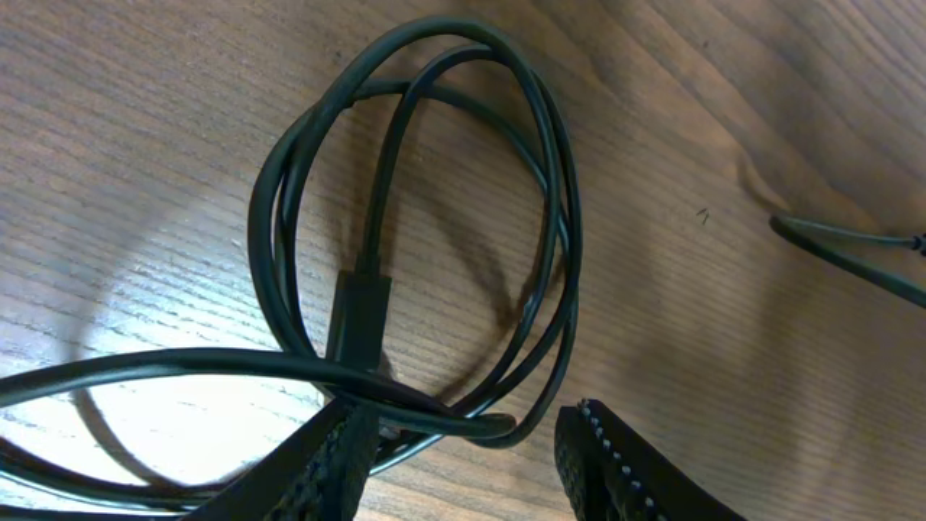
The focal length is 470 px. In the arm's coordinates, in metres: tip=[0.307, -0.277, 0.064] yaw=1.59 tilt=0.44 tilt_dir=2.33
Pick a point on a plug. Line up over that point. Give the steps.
Plug: at (362, 307)
Going straight down, the gripper lands at: (395, 324)
Error right in the image ≈ -0.012 m
Error up in the image ≈ 0.010 m
Image right, in the arm's axes = (cos(yaw), sin(yaw)) = (cos(1.59), sin(1.59)) = (-0.019, 1.000)
Image up, in the arm's axes = (-sin(yaw), cos(yaw)) = (-1.000, -0.019)
Move = error right × image right + error up × image up = -0.012 × (-0.019, 1.000) + 0.010 × (-1.000, -0.019) = (-0.010, -0.012) m
Goal = tip + move = (0.307, -0.277) + (-0.010, -0.012) = (0.297, -0.289) m
Distance to move = √((-0.010)² + (-0.012)²) = 0.016 m
Lined up before moving (within 0.02 m)? 0.016 < 0.02, so yes
